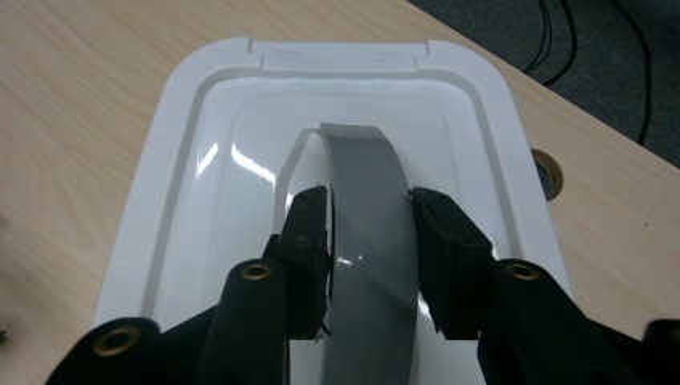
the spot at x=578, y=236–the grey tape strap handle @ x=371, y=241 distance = 0.273 m.
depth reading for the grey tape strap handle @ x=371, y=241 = 0.092 m.
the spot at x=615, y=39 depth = 1.100 m.
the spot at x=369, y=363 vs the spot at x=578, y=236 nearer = The spot at x=369, y=363.
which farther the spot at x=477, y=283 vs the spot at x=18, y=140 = The spot at x=18, y=140.
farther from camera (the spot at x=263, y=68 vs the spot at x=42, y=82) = The spot at x=42, y=82.
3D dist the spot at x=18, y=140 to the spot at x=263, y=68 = 0.271 m.
